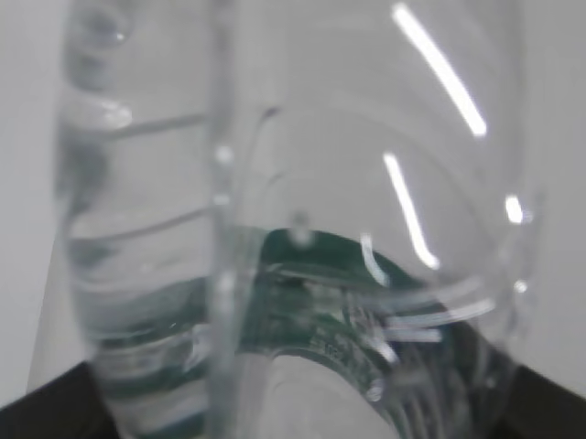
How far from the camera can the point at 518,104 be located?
35.9 cm

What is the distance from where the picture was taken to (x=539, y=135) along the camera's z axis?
355 mm

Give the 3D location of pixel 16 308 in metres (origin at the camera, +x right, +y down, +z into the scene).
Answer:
(-0.241, 0.091, 0.392)

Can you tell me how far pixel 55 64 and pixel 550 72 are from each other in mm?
438

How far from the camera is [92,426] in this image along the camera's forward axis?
0.199 feet

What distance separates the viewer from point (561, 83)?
351 mm

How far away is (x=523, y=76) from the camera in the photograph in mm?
359

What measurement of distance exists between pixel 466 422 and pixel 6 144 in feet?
1.32

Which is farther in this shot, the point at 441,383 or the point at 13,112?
the point at 13,112

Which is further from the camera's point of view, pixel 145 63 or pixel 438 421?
pixel 145 63

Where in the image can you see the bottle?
[302,230]

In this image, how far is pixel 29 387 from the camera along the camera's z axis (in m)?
0.42

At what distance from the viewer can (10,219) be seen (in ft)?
1.24

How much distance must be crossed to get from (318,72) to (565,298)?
0.849 feet

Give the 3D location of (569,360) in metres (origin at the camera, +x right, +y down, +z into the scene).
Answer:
(0.203, 0.117, 0.335)

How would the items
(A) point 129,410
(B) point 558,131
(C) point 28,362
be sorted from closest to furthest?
(A) point 129,410 < (B) point 558,131 < (C) point 28,362

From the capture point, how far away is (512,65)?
1.183ft

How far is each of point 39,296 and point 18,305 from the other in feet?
0.12
